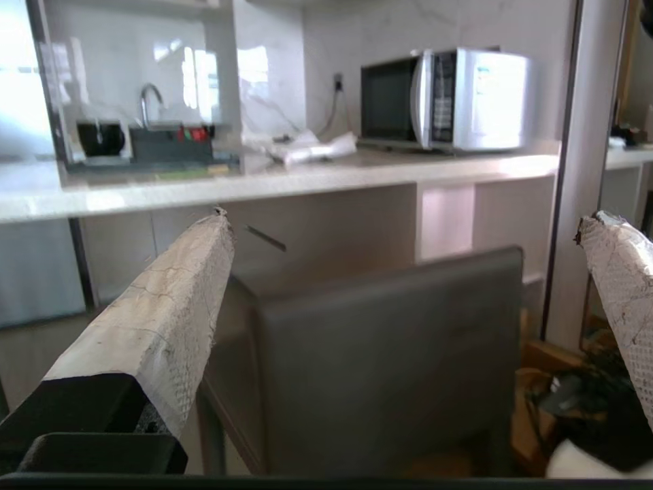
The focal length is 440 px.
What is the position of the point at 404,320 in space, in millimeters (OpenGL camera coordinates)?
(86, -82, -472)

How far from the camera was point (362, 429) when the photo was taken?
48.0 cm

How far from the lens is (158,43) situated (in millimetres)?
2670

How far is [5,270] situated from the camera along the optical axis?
2147 millimetres

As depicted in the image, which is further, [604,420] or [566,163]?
[566,163]

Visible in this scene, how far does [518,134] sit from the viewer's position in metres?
1.310

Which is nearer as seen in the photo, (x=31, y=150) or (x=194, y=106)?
(x=31, y=150)

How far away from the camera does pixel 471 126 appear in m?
1.201

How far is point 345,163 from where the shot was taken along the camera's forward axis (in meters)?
1.056

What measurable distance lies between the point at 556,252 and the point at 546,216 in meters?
0.125

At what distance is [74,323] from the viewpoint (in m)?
2.257

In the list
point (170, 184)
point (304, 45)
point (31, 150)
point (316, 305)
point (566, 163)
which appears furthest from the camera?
point (304, 45)

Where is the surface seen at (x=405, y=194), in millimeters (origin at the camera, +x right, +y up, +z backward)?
(203, 129, -1103)

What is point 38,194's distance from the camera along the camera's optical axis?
2.301 ft

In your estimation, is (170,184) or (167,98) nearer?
(170,184)

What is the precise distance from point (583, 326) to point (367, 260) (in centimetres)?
71.9

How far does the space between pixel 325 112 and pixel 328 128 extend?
0.097 meters

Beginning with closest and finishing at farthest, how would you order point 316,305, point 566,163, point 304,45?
1. point 316,305
2. point 566,163
3. point 304,45

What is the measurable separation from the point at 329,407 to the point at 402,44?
182.2 cm

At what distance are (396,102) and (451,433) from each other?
1.119 m

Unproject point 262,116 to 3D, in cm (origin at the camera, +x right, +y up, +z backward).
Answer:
(-35.5, 73.2, -255.1)

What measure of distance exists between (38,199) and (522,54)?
1389 millimetres

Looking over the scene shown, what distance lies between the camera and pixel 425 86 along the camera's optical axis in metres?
1.264
